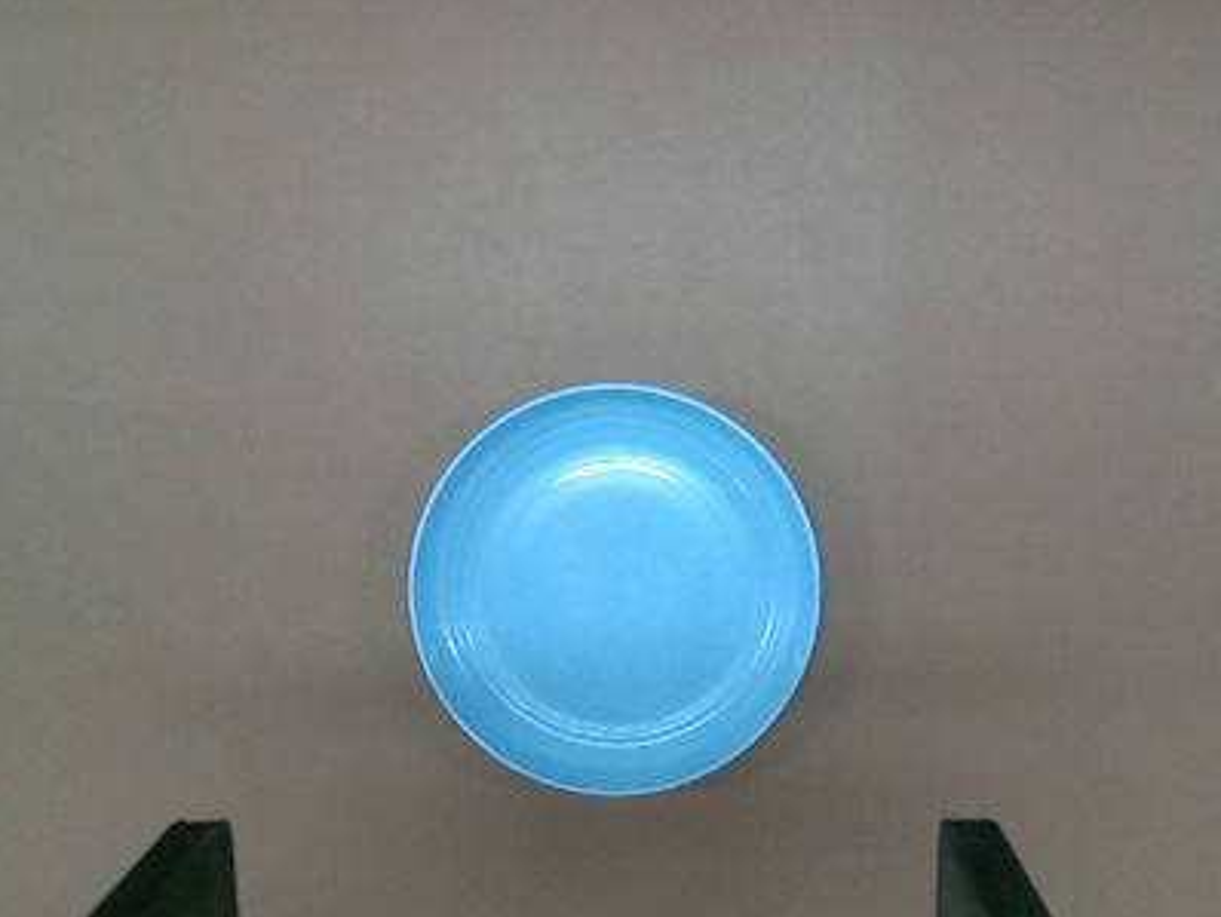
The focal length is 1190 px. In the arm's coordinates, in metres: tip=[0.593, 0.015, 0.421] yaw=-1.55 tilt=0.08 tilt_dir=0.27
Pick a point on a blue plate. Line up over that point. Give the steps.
Blue plate: pixel (612, 556)
Going straight down, the gripper lands at: (665, 510)
Offset right in the picture ≈ -0.027 m
Offset up in the picture ≈ -0.022 m
Picture right, in the arm's axes = (cos(yaw), sin(yaw)) = (cos(-1.55), sin(-1.55)) = (0.021, -1.000)
Picture up, in the arm's axes = (-sin(yaw), cos(yaw)) = (1.000, 0.021)
Move = offset right × picture right + offset up × picture up = -0.027 × (0.021, -1.000) + (-0.022) × (1.000, 0.021) = (-0.023, 0.027) m
Target = tip + move = (0.593, 0.015) + (-0.023, 0.027) = (0.570, 0.042) m
Distance to move = √((-0.023)² + 0.027²) = 0.035 m
Lined up to begin with (within 0.02 m)? 0.035 ≥ 0.02, so no
